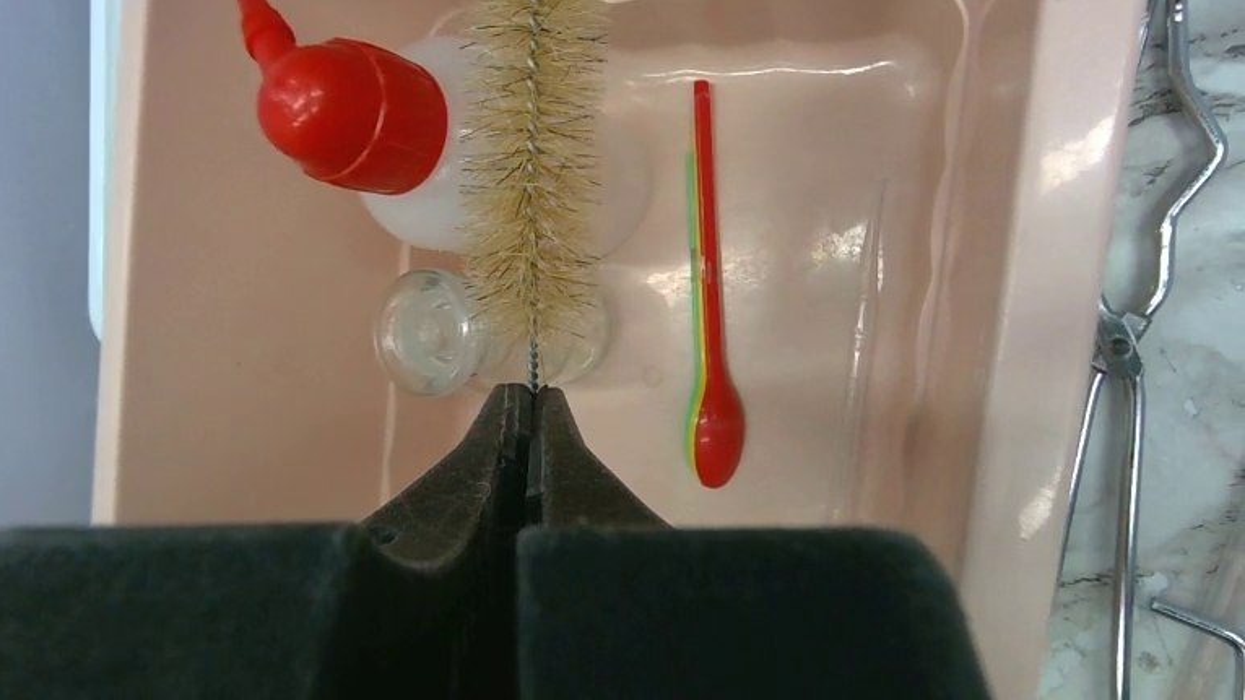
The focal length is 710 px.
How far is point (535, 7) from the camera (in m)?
0.123
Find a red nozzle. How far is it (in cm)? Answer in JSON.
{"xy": [351, 103], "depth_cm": 14.8}
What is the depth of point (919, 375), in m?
0.226
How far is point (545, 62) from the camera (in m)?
0.125
